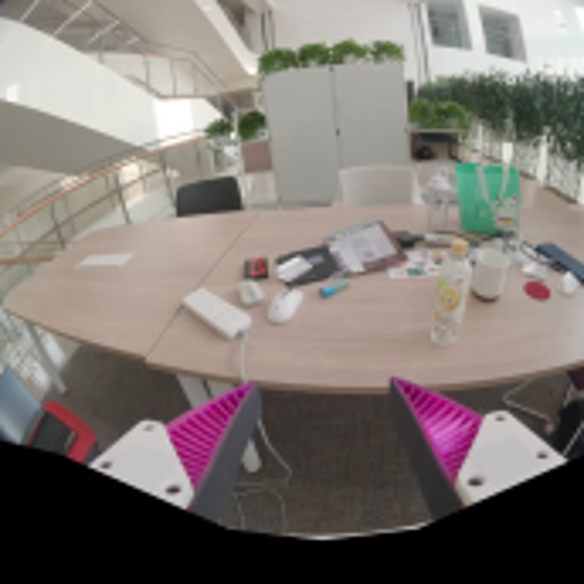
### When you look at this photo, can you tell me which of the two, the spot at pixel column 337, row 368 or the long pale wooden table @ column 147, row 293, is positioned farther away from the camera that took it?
the long pale wooden table @ column 147, row 293

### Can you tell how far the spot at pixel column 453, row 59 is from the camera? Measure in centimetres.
about 563.1 cm

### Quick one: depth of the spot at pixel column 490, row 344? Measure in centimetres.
about 52.4 cm

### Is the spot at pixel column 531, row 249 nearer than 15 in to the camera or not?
no

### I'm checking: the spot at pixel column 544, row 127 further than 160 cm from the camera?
yes

